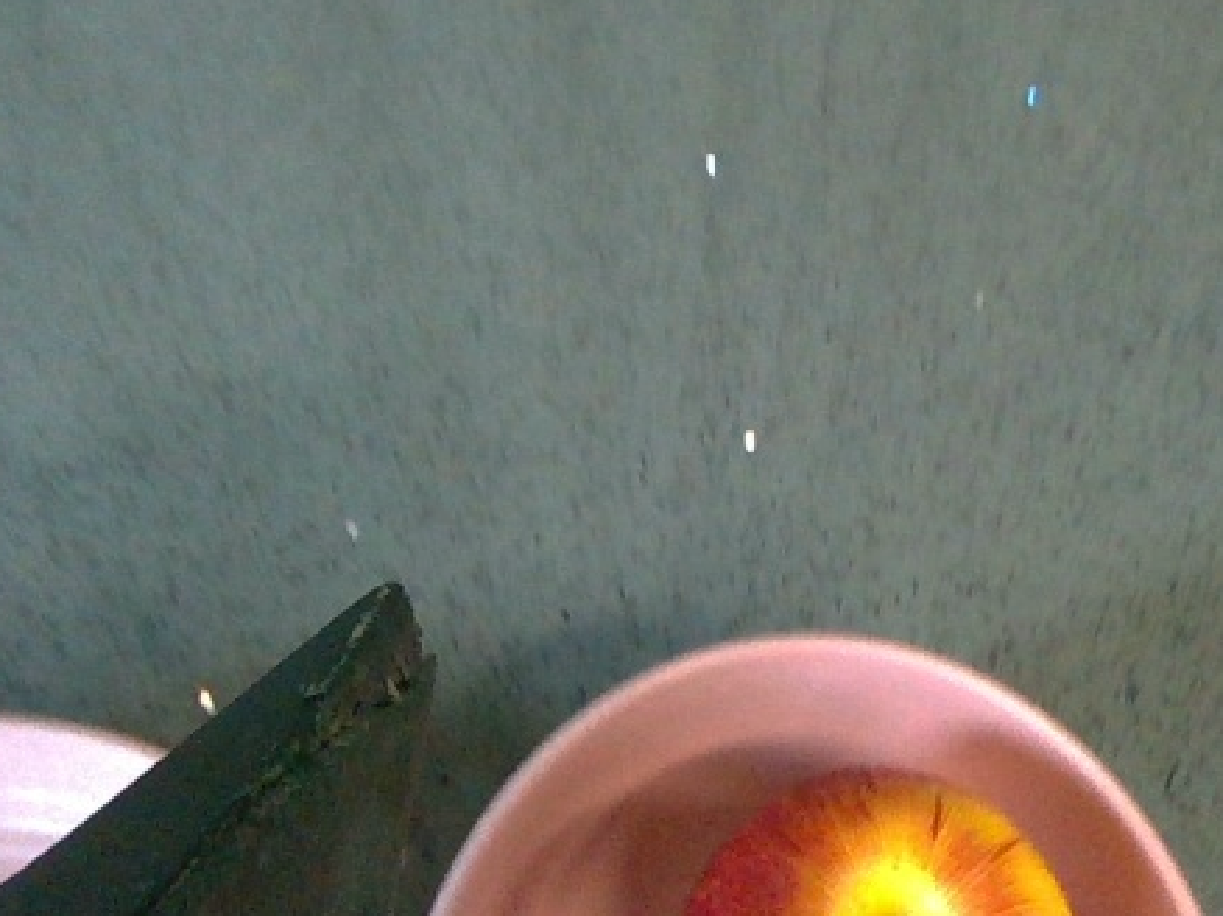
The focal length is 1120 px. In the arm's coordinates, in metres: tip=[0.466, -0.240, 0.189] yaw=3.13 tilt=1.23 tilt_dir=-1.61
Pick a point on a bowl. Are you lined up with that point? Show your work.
Bowl: at (571, 839)
Going straight down, the gripper lands at: (742, 901)
Gap right in the image: about -0.029 m
Gap up in the image: about 0.015 m
Image right, in the arm's axes = (cos(yaw), sin(yaw)) = (cos(3.13), sin(3.13)) = (-1.000, 0.012)
Image up, in the arm's axes = (-sin(yaw), cos(yaw)) = (-0.012, -1.000)
Move = gap right * image right + gap up * image up = -0.029 * (-1.000, 0.012) + 0.015 * (-0.012, -1.000) = (0.029, -0.015) m
New position = tip + move = (0.466, -0.240) + (0.029, -0.015) = (0.495, -0.255) m
Length of the move = sqrt(0.029^2 + (-0.015)^2) = 0.033 m
Lined up (within 0.02 m)? 0.033 >= 0.02, so no
